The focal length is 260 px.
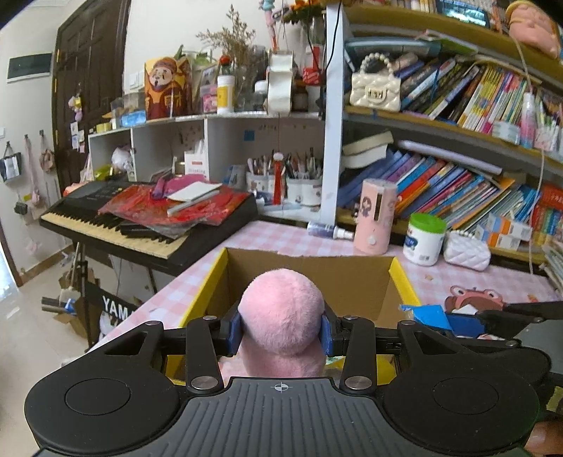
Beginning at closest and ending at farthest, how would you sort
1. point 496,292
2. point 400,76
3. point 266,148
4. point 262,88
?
point 496,292 → point 400,76 → point 262,88 → point 266,148

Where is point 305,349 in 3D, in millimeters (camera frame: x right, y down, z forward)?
(11, 50, 116)

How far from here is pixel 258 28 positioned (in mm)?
730

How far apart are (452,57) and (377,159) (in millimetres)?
386

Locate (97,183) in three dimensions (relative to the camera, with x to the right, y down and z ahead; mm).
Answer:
(-884, -282, 999)

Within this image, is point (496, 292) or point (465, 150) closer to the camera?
point (496, 292)

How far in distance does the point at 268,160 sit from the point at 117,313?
3.059 ft

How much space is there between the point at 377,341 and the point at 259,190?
0.873 m

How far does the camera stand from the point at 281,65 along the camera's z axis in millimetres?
527

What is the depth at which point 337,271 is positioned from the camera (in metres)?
0.362

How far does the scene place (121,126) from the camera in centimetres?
95.5

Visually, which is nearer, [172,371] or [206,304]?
[172,371]

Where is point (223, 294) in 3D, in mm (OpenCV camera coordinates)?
(-81, 71, 348)

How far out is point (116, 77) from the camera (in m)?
1.101

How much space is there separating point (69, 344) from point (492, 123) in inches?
83.96

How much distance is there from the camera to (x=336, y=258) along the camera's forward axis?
354mm

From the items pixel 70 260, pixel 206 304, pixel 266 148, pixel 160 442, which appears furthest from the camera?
pixel 70 260

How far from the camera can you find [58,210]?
81.8cm

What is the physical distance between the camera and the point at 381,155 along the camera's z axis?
0.627 m

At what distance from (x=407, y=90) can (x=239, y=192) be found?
56.8cm

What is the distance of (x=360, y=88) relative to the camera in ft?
1.774

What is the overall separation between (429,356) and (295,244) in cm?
57.7
